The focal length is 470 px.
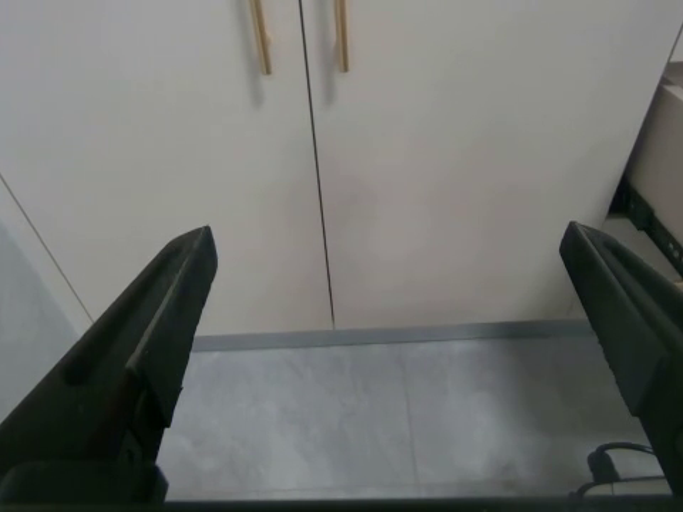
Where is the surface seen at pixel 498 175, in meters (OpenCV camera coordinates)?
(0.212, -0.107, 0.607)

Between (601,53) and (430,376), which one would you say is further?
(430,376)

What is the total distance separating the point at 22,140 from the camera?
0.562 metres

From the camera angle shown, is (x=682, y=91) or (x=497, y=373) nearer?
(x=682, y=91)

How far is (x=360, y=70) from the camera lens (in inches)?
20.19

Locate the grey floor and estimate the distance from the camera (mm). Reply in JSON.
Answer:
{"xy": [373, 427], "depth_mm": 775}

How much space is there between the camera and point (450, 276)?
0.731 m

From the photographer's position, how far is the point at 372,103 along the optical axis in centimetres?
53.9

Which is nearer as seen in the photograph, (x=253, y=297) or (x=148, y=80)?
(x=148, y=80)

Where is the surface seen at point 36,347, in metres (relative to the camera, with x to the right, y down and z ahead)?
(-0.443, 0.134, 0.685)

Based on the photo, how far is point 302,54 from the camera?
1.644 ft

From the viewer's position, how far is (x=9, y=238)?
2.122 ft

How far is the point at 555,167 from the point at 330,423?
0.535 meters

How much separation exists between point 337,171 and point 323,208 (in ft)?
0.200

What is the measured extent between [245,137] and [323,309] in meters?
0.324

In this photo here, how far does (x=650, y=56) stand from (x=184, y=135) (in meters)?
0.547

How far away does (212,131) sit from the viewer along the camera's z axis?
1.836ft

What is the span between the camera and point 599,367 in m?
0.829
